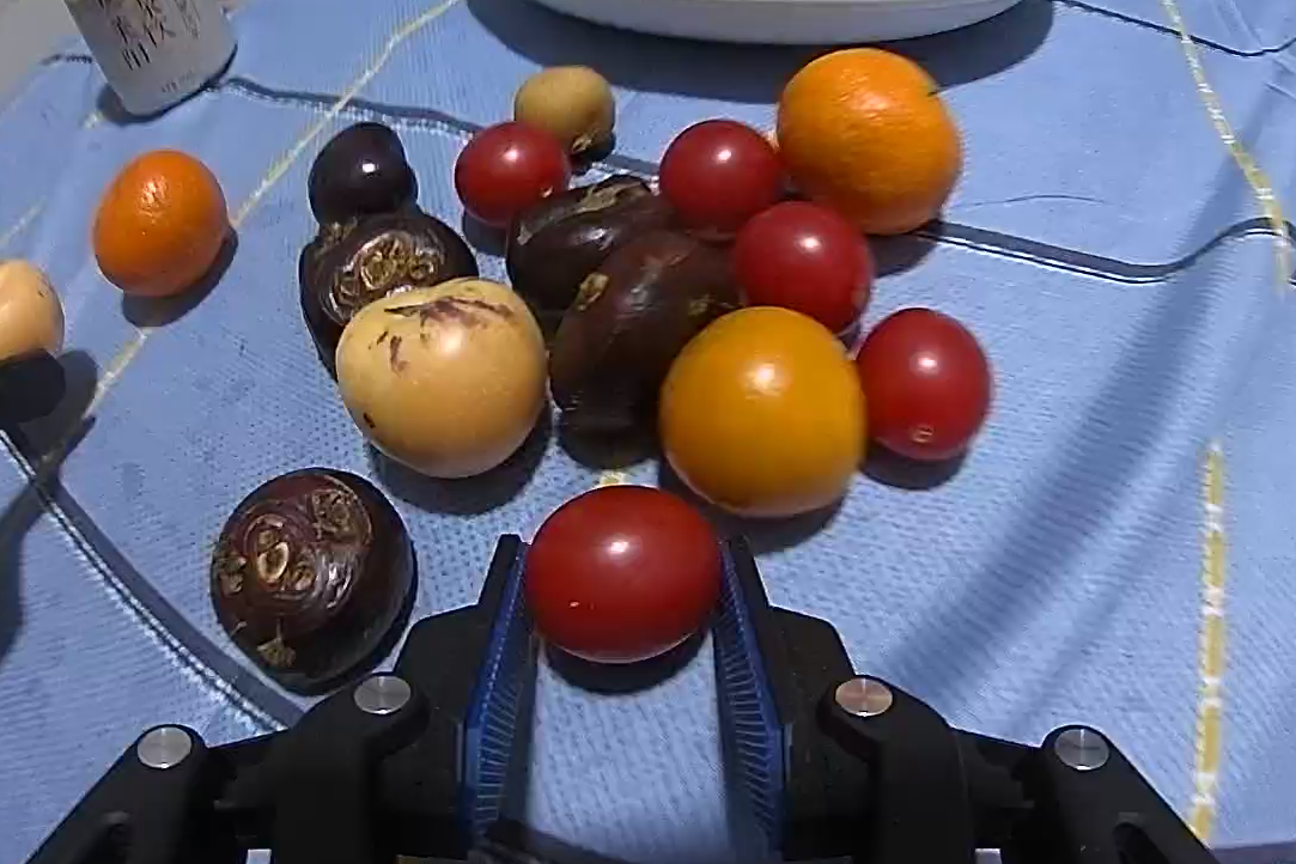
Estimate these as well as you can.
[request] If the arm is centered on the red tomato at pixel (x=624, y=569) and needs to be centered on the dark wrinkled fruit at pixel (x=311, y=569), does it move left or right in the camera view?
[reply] left
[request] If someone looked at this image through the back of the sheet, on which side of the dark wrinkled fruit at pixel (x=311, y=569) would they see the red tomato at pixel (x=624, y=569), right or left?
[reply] left
